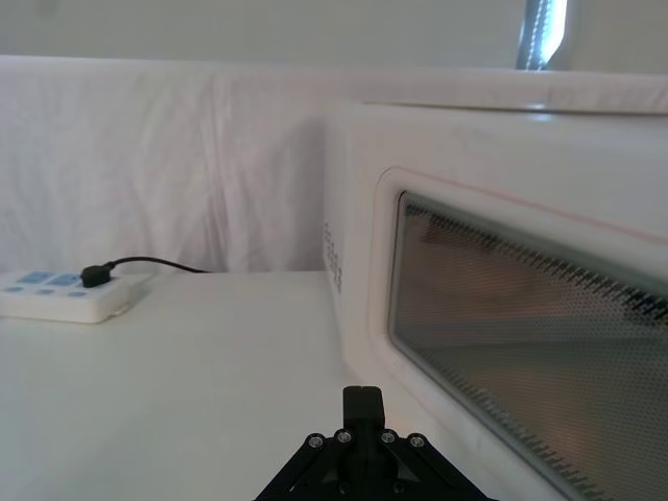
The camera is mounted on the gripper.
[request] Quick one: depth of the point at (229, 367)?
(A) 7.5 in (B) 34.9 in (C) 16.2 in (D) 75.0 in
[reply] (C) 16.2 in
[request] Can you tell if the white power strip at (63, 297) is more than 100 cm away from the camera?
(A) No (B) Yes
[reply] (A) No
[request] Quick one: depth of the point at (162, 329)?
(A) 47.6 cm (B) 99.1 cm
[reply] (A) 47.6 cm
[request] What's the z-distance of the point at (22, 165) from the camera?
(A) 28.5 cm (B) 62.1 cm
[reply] (B) 62.1 cm
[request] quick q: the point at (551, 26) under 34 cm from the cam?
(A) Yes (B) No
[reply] (B) No
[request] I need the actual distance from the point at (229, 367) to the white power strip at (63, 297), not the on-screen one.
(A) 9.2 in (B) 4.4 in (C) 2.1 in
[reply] (A) 9.2 in
